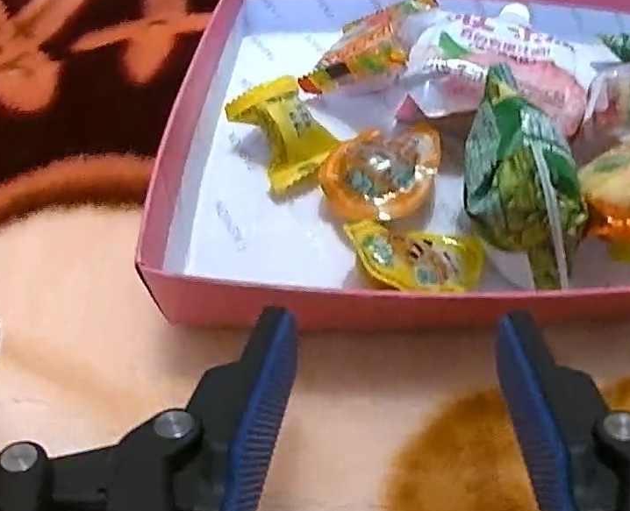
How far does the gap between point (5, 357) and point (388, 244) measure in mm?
134

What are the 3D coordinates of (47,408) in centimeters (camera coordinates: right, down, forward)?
(-8.5, 5.0, 15.0)

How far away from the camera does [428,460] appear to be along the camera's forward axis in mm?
137

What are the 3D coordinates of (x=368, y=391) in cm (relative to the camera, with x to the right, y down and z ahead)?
(1.4, 3.9, 15.0)

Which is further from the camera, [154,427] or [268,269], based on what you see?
[268,269]

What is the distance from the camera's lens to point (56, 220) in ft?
0.636

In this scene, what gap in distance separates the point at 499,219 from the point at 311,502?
9.2 centimetres

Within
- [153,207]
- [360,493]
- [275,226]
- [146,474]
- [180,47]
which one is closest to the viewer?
[146,474]

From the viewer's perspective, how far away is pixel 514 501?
12.7 cm

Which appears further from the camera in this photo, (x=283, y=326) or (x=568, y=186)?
(x=568, y=186)

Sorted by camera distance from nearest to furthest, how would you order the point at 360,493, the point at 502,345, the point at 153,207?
the point at 502,345, the point at 360,493, the point at 153,207

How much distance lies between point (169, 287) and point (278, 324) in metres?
0.042

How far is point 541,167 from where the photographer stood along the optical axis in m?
0.133

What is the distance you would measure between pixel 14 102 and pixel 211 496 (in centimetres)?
24.1

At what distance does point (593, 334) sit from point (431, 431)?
6.2cm

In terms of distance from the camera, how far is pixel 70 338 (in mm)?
165

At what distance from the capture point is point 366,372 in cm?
15.3

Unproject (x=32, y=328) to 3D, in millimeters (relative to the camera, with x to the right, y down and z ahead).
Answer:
(-98, 28, 168)

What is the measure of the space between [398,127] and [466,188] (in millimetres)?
48

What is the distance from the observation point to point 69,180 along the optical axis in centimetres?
20.5

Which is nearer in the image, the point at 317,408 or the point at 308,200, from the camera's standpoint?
the point at 317,408

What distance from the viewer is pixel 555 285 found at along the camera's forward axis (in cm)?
14.6

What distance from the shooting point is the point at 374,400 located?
0.148m
